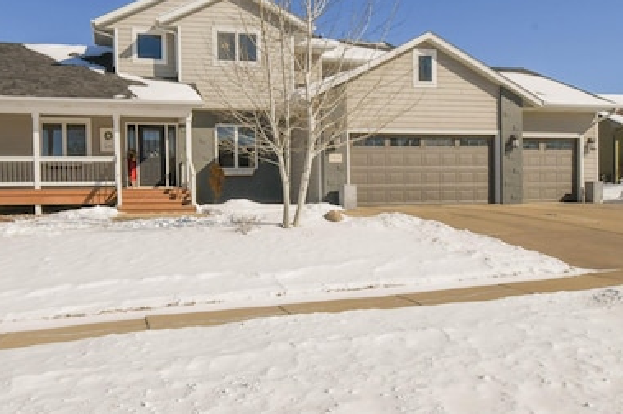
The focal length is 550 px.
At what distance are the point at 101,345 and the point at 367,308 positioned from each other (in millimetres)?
3071

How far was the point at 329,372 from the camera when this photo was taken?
14.3ft

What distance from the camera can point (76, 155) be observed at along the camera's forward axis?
53.3ft

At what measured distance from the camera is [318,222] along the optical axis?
470 inches

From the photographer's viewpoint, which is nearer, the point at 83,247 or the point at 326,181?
the point at 83,247

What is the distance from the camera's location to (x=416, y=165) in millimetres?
17969

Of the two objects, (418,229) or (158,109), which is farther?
(158,109)

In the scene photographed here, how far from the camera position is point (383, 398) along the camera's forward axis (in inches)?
154

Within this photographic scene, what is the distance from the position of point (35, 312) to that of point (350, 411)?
15.6 ft

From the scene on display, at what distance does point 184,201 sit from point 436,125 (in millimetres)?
8280

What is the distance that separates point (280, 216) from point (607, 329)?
853 cm

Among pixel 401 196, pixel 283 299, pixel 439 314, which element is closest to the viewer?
pixel 439 314

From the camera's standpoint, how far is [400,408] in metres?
3.78

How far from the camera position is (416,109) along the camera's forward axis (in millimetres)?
17748

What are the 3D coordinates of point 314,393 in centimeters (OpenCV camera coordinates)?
(1, 132, 394)

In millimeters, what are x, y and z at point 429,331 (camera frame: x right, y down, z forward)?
(1105, 1177, 5427)

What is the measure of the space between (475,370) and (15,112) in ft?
44.0

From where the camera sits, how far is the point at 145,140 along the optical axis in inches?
667

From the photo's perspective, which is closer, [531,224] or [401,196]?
[531,224]

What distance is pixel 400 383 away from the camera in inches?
164

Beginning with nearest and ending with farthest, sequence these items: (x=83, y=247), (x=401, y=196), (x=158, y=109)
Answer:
(x=83, y=247), (x=158, y=109), (x=401, y=196)

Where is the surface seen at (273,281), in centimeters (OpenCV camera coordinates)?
(-56, 108, 801)

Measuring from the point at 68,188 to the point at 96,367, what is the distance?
1162 cm
